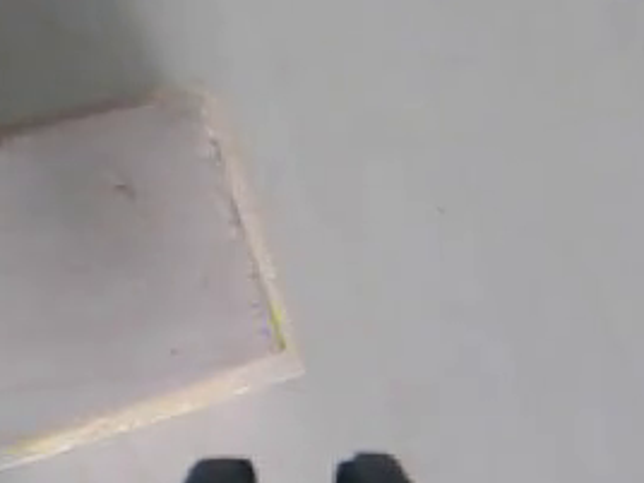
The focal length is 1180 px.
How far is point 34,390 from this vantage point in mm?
145

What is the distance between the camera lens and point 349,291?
1.278ft

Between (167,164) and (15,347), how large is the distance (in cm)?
3.0

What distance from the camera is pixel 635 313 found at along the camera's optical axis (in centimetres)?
40.6

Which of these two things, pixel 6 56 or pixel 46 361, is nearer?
pixel 46 361

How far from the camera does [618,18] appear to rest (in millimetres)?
422

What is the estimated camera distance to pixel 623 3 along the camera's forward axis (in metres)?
0.42

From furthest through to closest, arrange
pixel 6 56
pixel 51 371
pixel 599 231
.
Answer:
1. pixel 599 231
2. pixel 6 56
3. pixel 51 371

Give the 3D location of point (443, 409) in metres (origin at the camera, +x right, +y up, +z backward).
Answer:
(0.039, -0.055, -0.389)

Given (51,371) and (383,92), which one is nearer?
(51,371)

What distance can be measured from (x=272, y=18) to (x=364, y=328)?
109mm

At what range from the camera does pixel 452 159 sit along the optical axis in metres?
0.40

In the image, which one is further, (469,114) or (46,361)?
(469,114)

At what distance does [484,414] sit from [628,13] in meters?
0.15

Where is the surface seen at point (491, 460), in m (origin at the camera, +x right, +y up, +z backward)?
(0.055, -0.071, -0.389)

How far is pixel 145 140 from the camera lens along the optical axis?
15.1 cm

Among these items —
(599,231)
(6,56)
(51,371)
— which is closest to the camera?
(51,371)

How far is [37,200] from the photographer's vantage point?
0.15m

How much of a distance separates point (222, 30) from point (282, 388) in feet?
0.40

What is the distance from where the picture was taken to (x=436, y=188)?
400mm

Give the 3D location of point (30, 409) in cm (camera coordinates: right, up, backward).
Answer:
(-3.6, -2.1, -14.5)

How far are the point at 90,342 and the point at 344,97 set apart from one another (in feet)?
0.86

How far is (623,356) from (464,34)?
0.12 meters
